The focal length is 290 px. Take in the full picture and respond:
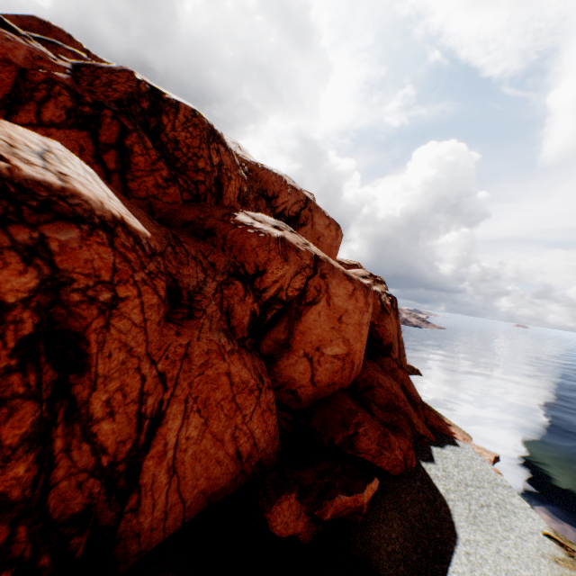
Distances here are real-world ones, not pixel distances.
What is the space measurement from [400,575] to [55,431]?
530 inches

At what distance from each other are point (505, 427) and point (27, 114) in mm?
47066

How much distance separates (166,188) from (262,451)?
14800 mm

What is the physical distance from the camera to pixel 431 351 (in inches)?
3039

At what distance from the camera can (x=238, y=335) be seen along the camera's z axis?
50.7 ft

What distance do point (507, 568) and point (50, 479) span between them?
61.5ft

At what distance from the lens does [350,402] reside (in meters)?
20.5

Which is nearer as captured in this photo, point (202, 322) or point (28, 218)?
point (28, 218)

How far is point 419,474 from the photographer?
1781 centimetres

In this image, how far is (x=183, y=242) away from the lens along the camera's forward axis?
43.4 feet

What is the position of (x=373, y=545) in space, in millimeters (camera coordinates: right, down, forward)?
(3491, 10583, 11820)

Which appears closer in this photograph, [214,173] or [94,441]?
[94,441]

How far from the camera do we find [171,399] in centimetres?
1047

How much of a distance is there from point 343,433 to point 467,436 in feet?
60.8

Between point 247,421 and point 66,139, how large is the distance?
608 inches

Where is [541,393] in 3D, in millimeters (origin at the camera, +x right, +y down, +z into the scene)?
(43105, 17992, 49000)

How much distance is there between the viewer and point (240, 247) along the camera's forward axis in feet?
54.2

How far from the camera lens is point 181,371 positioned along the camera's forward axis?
11.0 m

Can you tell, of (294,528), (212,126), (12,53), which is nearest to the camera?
(294,528)

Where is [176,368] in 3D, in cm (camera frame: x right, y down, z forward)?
(-417, 302, 1080)

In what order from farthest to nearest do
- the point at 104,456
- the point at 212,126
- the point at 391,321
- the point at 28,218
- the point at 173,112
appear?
the point at 391,321 > the point at 212,126 > the point at 173,112 > the point at 104,456 > the point at 28,218

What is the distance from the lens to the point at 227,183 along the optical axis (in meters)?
20.8

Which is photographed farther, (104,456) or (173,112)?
(173,112)
